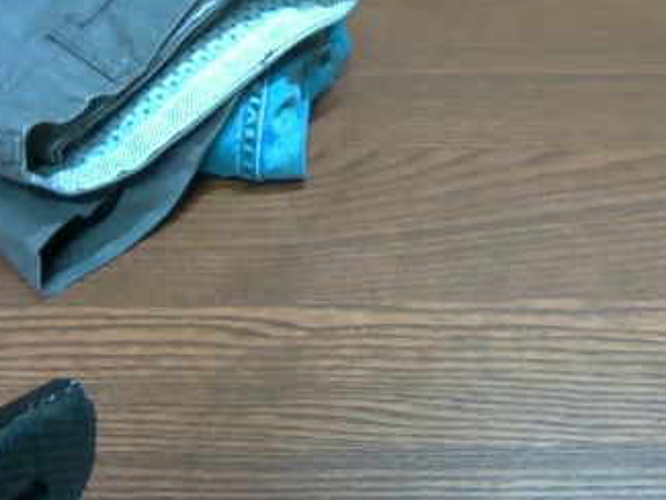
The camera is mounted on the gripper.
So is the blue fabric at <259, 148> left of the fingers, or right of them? It's left for the blue fabric at <259, 148>.
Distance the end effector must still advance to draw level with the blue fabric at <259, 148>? About 10.2 in.
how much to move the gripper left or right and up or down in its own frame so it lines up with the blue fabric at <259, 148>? Move 3.3 in to the left and 2.7 in down.
